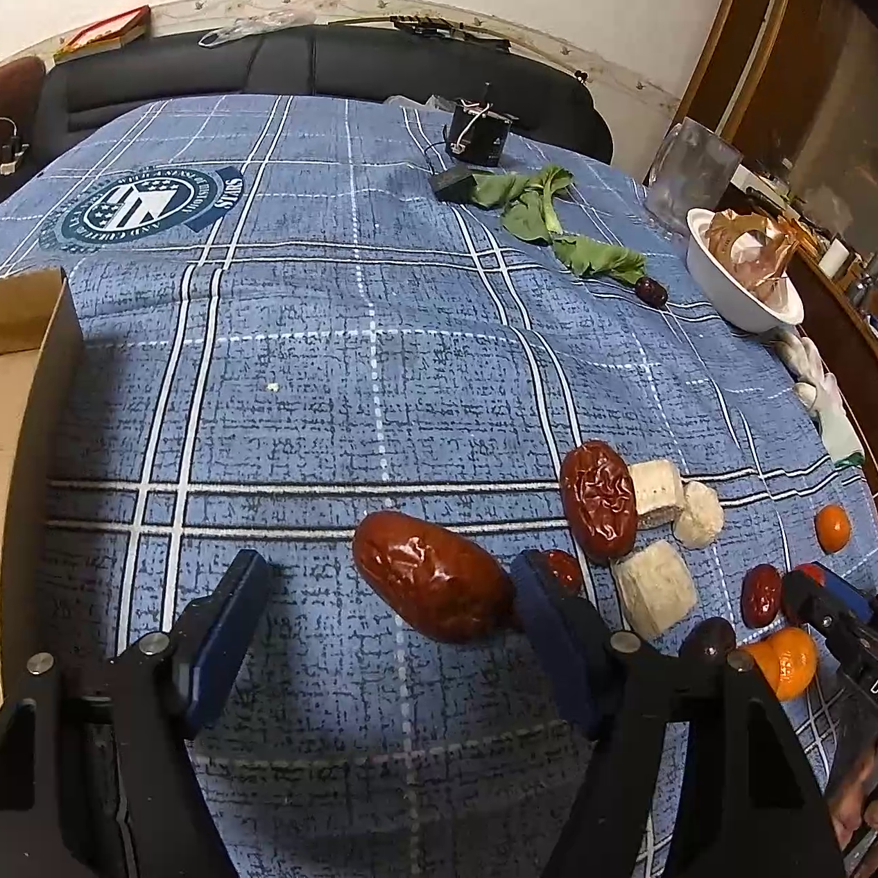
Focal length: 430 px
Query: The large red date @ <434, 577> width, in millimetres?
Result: 27 mm
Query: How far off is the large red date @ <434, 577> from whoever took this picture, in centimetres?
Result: 10 cm
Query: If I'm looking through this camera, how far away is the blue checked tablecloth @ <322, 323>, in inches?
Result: 7 in
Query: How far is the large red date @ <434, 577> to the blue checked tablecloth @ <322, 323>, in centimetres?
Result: 12 cm
